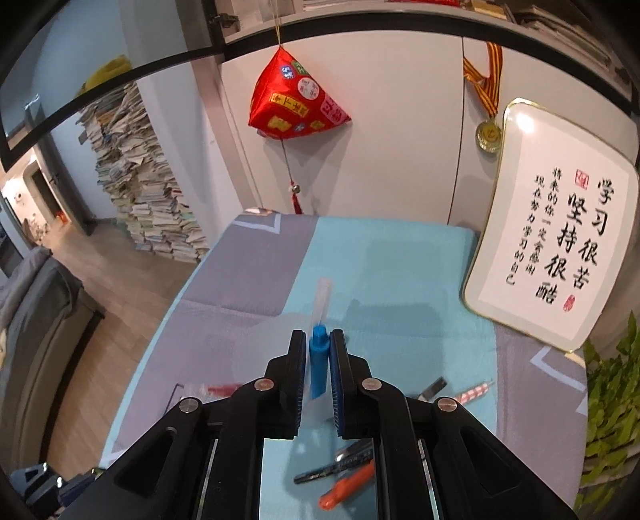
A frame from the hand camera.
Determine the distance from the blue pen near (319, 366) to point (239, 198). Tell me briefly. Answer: Around 61.4 centimetres, point to point.
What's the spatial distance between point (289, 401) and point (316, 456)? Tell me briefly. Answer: About 16.3 centimetres apart.
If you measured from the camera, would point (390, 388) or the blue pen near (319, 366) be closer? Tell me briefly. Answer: point (390, 388)
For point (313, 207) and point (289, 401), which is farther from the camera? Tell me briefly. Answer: The more distant is point (313, 207).
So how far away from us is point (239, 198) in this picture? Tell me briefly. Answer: Looks like 63.2 centimetres.
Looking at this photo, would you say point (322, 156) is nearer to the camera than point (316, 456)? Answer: No.
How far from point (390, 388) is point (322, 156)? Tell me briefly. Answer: Around 54.8 centimetres.
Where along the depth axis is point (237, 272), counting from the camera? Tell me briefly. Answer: I'd say 34.8 centimetres.
